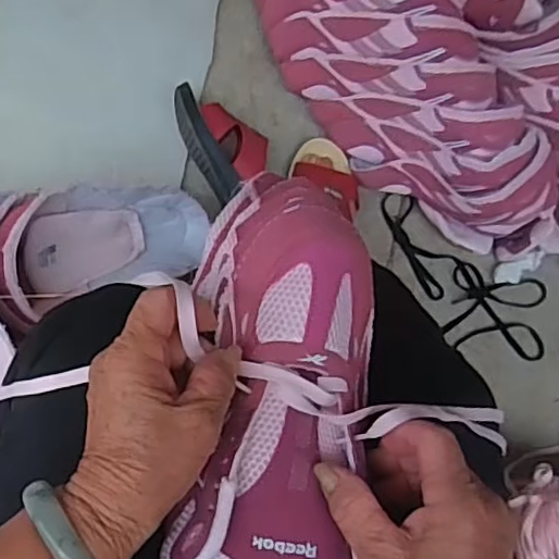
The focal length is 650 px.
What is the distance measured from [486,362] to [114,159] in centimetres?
54.3

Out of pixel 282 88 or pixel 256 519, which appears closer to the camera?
pixel 256 519

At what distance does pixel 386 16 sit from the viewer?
2.479ft

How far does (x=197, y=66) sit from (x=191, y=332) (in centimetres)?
60.7

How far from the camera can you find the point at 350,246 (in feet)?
1.22

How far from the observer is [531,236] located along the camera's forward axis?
0.85 meters

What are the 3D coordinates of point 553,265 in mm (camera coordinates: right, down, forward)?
(358, -13, 910)

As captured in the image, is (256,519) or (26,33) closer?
(256,519)

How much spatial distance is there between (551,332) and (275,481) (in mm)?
670

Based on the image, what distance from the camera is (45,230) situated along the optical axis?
617 millimetres

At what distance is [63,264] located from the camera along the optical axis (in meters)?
0.65

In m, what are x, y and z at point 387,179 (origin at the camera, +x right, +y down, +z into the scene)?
(0.129, -0.119, 0.835)

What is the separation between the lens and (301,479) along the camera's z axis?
0.33 meters

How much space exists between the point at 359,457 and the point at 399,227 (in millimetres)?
557

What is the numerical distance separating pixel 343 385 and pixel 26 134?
0.60m

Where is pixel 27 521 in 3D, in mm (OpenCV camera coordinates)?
(-108, 104, 260)

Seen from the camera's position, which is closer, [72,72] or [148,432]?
[148,432]

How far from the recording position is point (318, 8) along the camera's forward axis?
0.79 meters

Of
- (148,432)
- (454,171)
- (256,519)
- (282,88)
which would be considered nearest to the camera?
(148,432)

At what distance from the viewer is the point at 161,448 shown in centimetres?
27.7

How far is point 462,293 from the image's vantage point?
876 millimetres

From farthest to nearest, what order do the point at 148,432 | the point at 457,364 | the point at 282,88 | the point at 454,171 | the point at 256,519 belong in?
the point at 282,88 → the point at 454,171 → the point at 457,364 → the point at 256,519 → the point at 148,432

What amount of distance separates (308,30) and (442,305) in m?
0.38
